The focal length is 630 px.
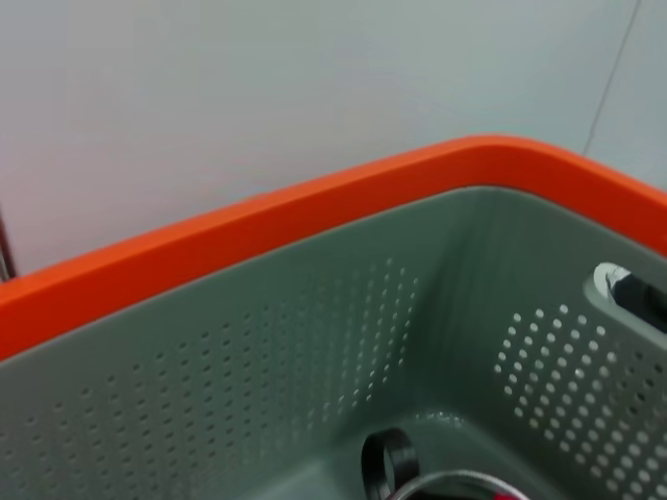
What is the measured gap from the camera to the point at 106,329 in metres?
0.231

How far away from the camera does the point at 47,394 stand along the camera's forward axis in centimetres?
22.9

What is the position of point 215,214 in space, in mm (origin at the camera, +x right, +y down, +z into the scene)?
(-43, -16, 243)

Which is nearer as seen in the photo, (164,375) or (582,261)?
(164,375)

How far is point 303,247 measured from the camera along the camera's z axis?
0.271 metres

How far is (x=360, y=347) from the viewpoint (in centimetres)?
34.0

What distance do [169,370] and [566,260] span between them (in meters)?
0.196

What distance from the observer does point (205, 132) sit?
25.4cm

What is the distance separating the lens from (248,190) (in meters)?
0.284

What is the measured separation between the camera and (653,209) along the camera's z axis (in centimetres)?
27.9

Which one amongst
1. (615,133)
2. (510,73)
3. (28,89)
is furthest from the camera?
(615,133)

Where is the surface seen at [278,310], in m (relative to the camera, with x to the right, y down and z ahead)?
(-0.021, 0.025, 0.283)

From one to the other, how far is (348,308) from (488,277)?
0.083 m

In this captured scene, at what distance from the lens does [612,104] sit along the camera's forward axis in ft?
1.529

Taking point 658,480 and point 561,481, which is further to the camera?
point 561,481

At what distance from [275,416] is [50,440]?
0.386 feet

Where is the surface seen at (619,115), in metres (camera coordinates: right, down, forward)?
(0.220, -0.105, 0.482)

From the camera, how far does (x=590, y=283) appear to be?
12.39 inches

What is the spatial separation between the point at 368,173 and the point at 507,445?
210 mm

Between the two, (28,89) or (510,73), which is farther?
(510,73)

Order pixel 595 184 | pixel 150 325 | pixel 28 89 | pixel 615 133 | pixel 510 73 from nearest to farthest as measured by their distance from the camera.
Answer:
pixel 28 89 < pixel 150 325 < pixel 595 184 < pixel 510 73 < pixel 615 133

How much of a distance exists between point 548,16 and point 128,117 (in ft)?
0.814

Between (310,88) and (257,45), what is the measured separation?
3.5 centimetres
